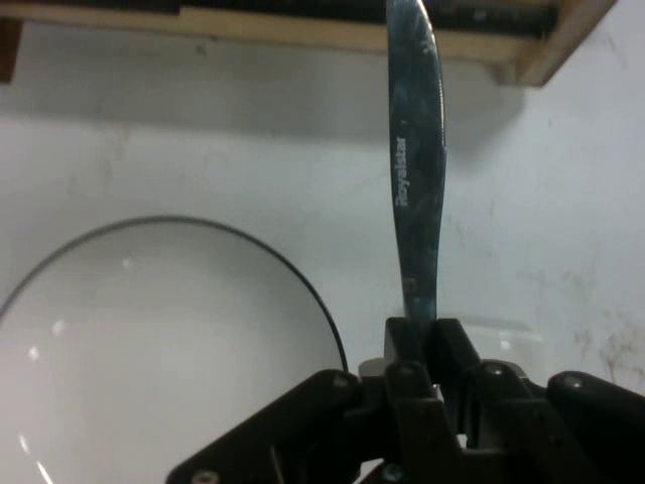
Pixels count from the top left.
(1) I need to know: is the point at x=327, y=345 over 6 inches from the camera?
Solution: Yes
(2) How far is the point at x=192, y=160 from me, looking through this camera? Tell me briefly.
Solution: It's about 13.3 inches away.
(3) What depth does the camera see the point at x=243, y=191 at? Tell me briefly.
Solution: About 13.1 inches from the camera.
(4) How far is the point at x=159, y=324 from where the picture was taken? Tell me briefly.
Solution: It's roughly 12.2 inches from the lens.
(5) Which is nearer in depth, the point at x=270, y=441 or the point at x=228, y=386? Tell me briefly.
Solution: That would be the point at x=270, y=441.
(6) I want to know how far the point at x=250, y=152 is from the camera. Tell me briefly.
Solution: Close to 13.3 inches.
